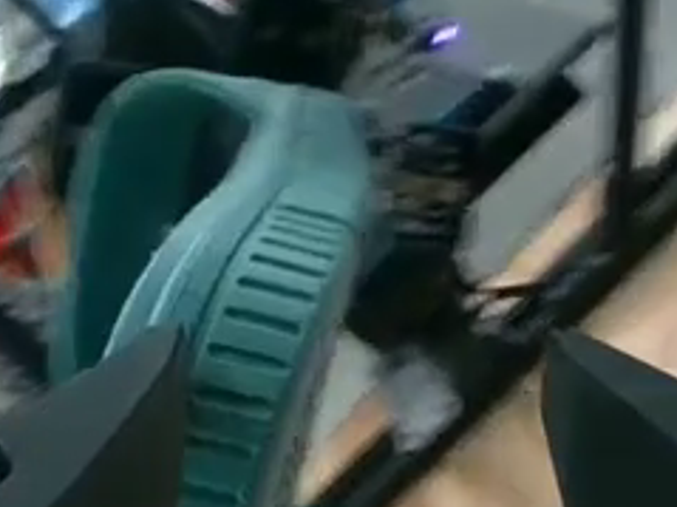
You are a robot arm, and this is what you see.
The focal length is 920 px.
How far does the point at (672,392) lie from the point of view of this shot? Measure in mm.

Maybe 89 mm.

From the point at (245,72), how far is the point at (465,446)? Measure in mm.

I'd say 378 mm.

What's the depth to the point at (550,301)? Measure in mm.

700 mm from the camera.

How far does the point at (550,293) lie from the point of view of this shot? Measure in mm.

About 707 mm from the camera.

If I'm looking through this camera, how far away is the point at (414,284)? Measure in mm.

Looks like 677 mm.

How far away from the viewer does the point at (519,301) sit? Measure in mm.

The camera is 735 mm from the point at (519,301).

